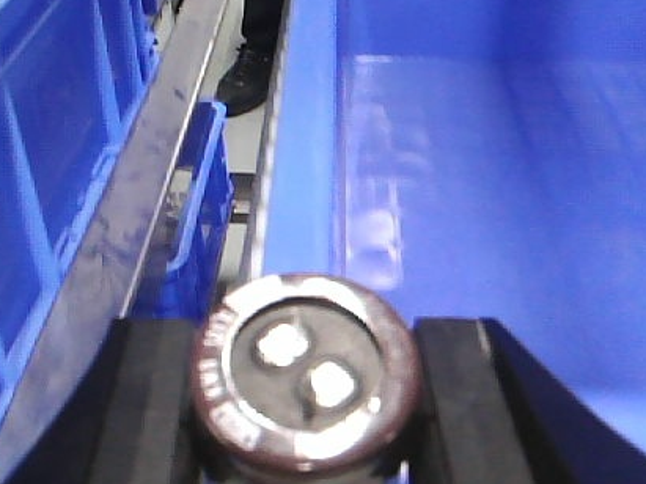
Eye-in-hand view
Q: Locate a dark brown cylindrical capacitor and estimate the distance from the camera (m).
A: (x=304, y=387), 0.096 m
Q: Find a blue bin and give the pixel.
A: (x=555, y=208)
